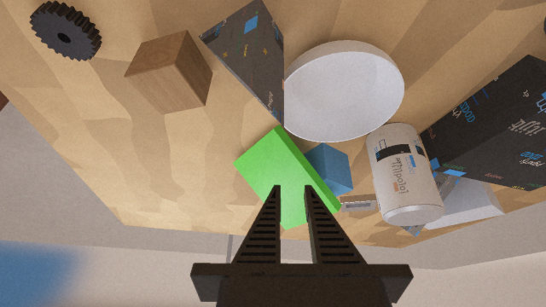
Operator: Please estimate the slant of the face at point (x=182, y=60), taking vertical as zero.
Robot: 0 deg
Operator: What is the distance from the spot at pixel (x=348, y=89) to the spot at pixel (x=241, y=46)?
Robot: 15.2 cm
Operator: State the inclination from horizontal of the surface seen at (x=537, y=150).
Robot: 0 deg
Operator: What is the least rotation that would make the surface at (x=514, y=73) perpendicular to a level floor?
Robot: 0 deg
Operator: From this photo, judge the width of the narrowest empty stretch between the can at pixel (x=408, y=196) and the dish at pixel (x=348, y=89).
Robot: 4.3 cm
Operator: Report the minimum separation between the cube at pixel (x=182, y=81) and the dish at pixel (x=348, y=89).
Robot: 6.9 cm
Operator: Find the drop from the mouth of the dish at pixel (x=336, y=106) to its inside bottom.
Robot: 3.6 cm
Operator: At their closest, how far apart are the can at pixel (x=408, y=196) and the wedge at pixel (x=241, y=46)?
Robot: 18.2 cm
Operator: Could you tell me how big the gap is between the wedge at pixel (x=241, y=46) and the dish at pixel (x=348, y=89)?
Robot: 1.3 cm
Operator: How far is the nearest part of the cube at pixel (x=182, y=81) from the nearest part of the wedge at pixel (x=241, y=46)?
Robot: 0.6 cm
